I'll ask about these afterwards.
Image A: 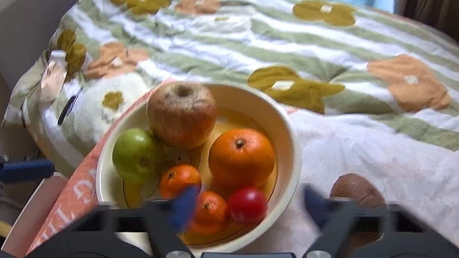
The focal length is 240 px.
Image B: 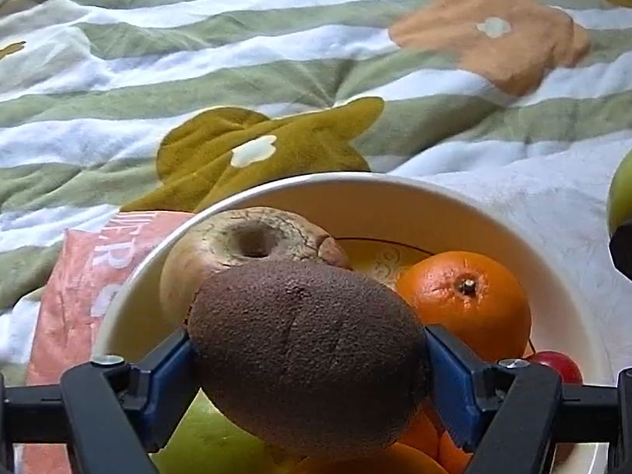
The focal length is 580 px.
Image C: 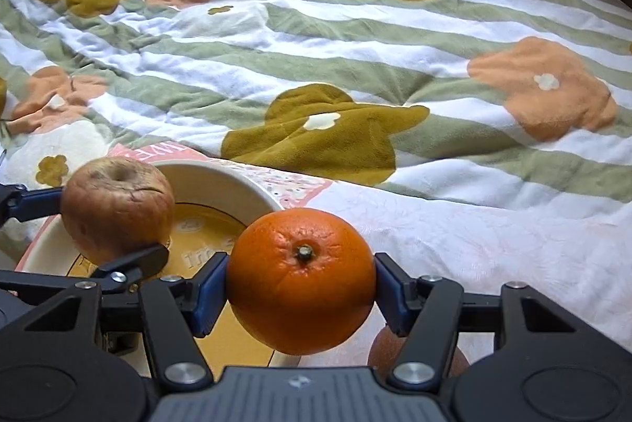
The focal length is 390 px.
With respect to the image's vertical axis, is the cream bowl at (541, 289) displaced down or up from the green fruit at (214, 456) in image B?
up
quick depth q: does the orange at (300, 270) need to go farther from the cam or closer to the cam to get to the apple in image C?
farther
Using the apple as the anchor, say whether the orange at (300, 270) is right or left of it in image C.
right
